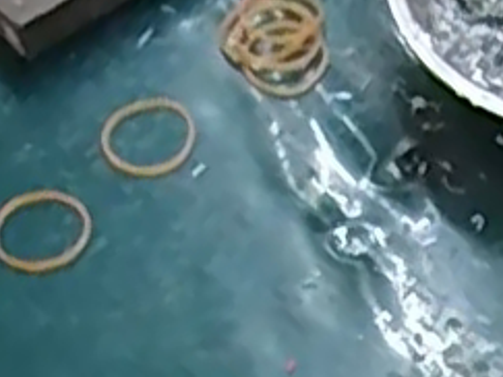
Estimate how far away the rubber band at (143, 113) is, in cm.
37.9
